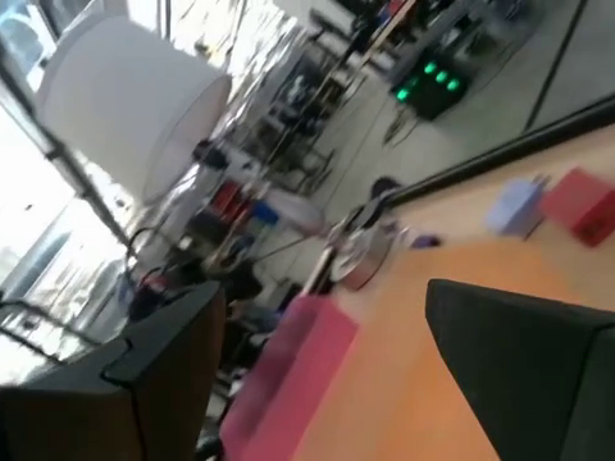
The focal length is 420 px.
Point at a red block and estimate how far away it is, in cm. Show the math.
Location: (584, 204)
Edge pixels: (570, 231), (604, 181)
Size in pixels = √((604 − 570)² + (231 − 181)²) = 60 px
Real size ≈ 4.4 cm
Depth = focal length × real size ÷ size in pixels = 420 × 4.4 ÷ 60 = 30.8 cm
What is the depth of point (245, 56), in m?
4.668
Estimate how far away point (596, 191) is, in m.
0.311
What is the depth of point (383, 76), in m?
3.734
